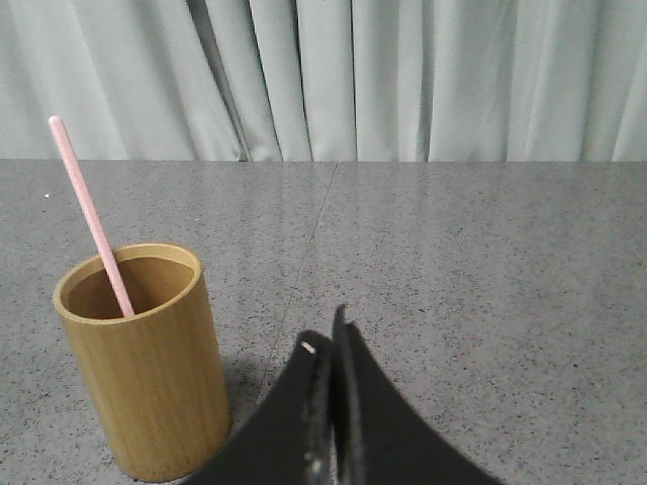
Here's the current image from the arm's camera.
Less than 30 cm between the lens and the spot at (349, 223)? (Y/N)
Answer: N
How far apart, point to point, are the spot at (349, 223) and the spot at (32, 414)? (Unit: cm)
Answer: 36.6 cm
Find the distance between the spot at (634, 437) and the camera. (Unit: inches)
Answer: 12.7 in
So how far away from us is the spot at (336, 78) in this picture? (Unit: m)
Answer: 0.711 m
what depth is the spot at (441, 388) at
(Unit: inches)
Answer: 14.5 in
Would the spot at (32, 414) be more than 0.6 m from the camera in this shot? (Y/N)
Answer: N
